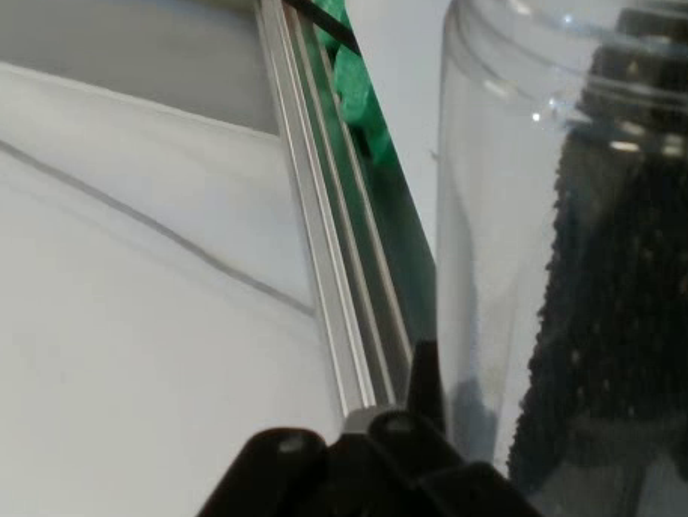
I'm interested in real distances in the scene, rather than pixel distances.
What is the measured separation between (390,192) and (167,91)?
0.263m

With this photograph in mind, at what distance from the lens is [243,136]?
3.254ft

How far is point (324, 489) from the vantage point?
134 millimetres

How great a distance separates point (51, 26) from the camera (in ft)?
3.191

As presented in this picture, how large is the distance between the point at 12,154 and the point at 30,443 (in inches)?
11.43

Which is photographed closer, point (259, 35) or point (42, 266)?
point (42, 266)

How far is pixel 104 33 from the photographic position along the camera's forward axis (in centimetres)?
100.7

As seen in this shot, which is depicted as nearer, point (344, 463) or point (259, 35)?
point (344, 463)

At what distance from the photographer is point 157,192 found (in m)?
0.871

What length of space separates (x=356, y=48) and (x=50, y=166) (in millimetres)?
304

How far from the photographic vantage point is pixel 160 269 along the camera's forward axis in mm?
806

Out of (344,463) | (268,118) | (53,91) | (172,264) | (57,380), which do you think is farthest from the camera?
(268,118)

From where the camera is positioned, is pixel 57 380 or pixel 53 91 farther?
pixel 53 91

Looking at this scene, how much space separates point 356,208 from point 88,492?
361 millimetres

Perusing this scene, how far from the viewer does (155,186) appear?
2.874 ft

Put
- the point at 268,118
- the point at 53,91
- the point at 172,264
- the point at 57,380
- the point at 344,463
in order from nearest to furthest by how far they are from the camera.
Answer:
the point at 344,463 < the point at 57,380 < the point at 172,264 < the point at 53,91 < the point at 268,118

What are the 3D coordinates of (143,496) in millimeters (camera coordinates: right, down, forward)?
(-139, 165, 655)

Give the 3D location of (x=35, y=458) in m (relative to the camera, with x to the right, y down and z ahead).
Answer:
(-0.207, 0.134, 0.637)

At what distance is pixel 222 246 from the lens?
860 millimetres

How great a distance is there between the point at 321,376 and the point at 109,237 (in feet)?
0.721

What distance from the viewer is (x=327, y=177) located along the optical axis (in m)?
0.886

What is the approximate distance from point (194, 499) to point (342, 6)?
570 mm

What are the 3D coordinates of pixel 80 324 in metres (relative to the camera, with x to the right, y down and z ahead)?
(-0.204, 0.051, 0.729)
